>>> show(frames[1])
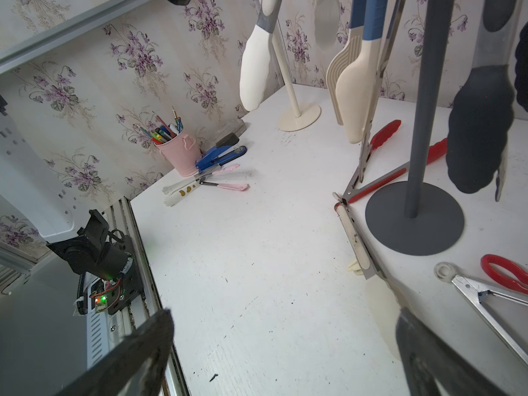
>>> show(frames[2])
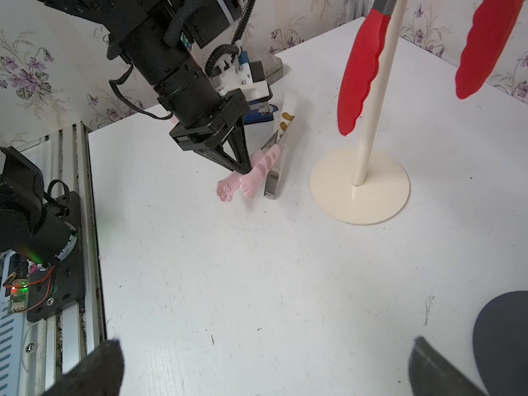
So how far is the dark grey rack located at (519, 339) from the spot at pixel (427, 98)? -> 14.8 inches.
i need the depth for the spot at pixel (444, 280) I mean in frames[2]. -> 13.0 inches.
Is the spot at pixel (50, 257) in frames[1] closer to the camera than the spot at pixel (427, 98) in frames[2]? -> No.
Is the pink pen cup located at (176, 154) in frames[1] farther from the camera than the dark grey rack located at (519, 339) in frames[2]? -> Yes.
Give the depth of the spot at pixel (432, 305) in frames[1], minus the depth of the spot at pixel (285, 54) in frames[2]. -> -15.6 inches.
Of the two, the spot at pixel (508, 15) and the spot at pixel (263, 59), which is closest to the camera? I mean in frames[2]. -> The spot at pixel (508, 15).
